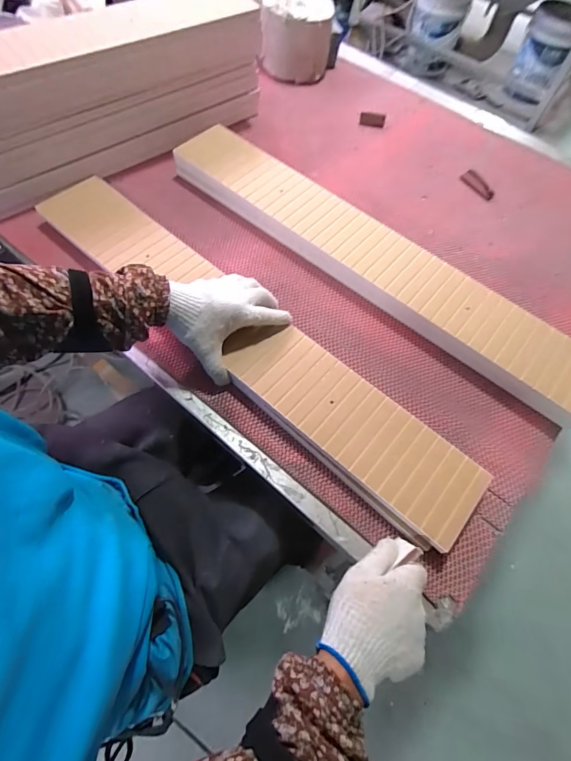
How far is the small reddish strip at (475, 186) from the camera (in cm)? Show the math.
Endpoints: (463, 173), (493, 197)
Real size ≈ 7.5 cm
Size in pixels = √((493 − 463)² + (197 − 173)²) = 38 px
Focal length ≈ 390 px
Depth = focal length × real size / size in pixels = 390 × 7.5 / 38 = 77.0 cm
